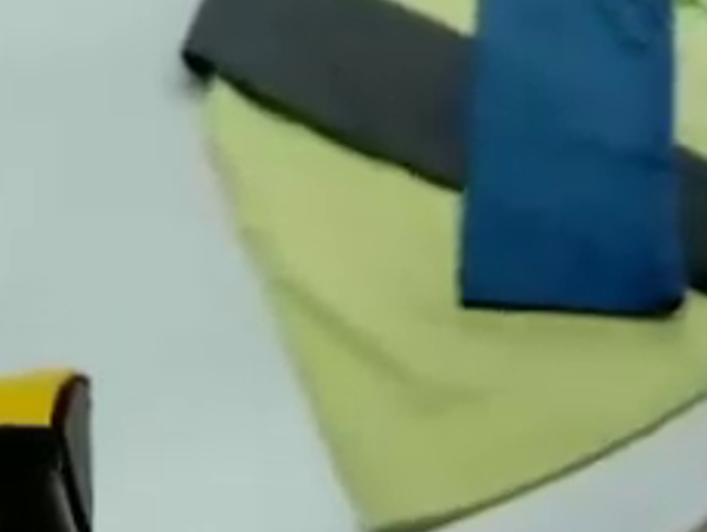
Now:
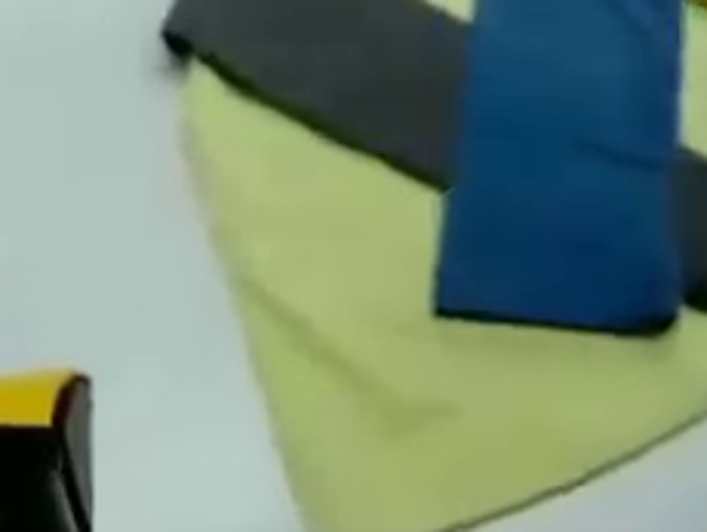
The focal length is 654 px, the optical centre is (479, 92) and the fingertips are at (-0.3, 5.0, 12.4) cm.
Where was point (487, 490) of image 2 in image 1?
[515, 465]
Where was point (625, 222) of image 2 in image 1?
[629, 216]
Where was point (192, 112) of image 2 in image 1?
[214, 126]
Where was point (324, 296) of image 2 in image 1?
[354, 292]
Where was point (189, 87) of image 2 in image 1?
[210, 103]
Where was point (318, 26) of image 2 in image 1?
[329, 43]
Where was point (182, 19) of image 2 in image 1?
[200, 40]
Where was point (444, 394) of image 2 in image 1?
[471, 378]
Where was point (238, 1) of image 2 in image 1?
[251, 22]
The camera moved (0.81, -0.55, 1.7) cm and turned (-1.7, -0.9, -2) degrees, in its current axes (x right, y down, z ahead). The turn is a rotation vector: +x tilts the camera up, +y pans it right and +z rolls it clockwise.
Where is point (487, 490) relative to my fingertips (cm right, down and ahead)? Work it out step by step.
Match in image 1: (515, 465)
Lens distortion: too large to triangulate
Estimated depth ≈ 16.4 cm
Right of the camera ≈ 0.2 cm
Down from the camera ≈ 11.5 cm
From the fingertips = (right, down, depth) - fingertips = (0.2, 11.5, 16.4) - (-0.3, 5.0, 12.4) = (0.5, 6.5, 4.0) cm
Is that point where the fingertips would close? no
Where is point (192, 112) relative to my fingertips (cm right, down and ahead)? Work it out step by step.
Match in image 1: (214, 126)
Lens distortion: too large to triangulate
Estimated depth ≈ 25.5 cm
Right of the camera ≈ -12.0 cm
Down from the camera ≈ 0.8 cm
From the fingertips = (right, down, depth) - fingertips = (-12.0, 0.8, 25.5) - (-0.3, 5.0, 12.4) = (-11.7, -4.2, 13.1) cm
Is that point where the fingertips would close? no
